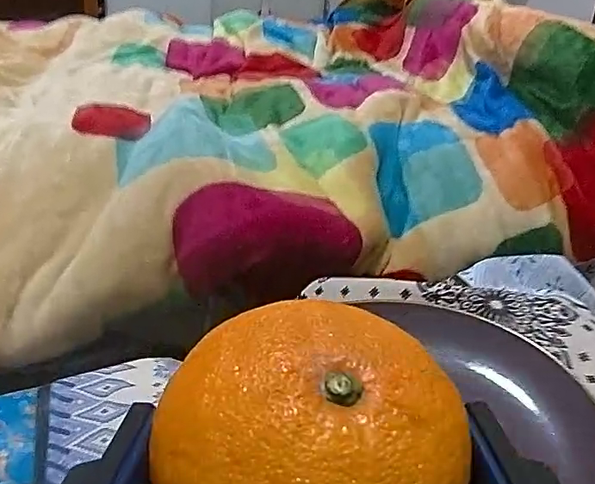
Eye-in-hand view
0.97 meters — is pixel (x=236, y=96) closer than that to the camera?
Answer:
yes
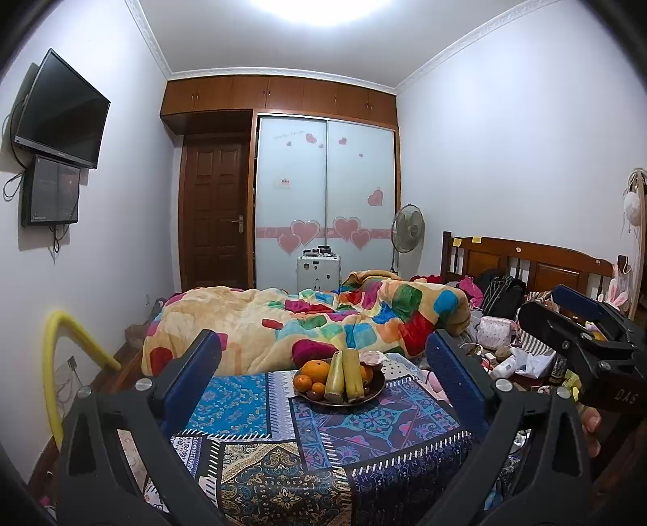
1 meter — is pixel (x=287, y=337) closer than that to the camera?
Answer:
yes
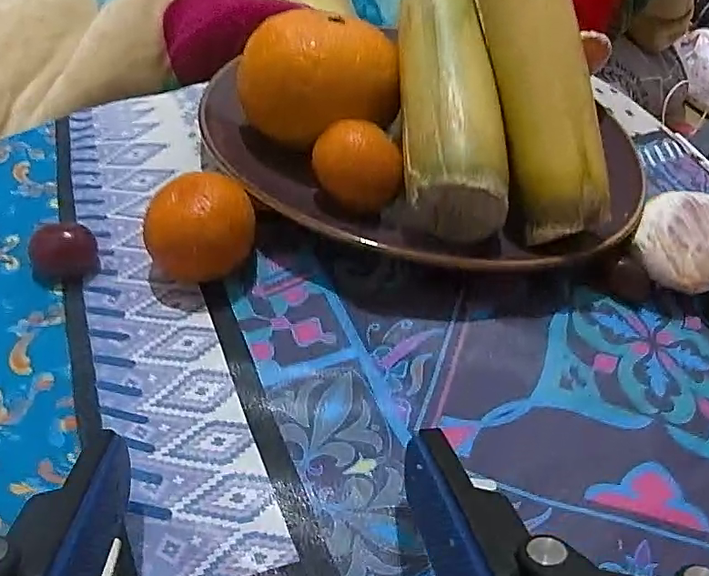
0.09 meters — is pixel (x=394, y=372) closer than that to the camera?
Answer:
no
